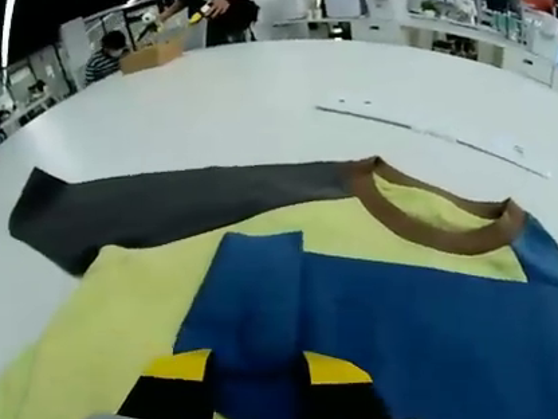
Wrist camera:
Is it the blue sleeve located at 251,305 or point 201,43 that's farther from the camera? Point 201,43.
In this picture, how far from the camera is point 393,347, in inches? 4.5 in.
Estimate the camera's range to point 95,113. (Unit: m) 0.585 m.
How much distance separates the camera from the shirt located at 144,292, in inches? 6.0 in.
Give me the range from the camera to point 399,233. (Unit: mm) 166 mm.
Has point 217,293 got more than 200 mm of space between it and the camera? No.
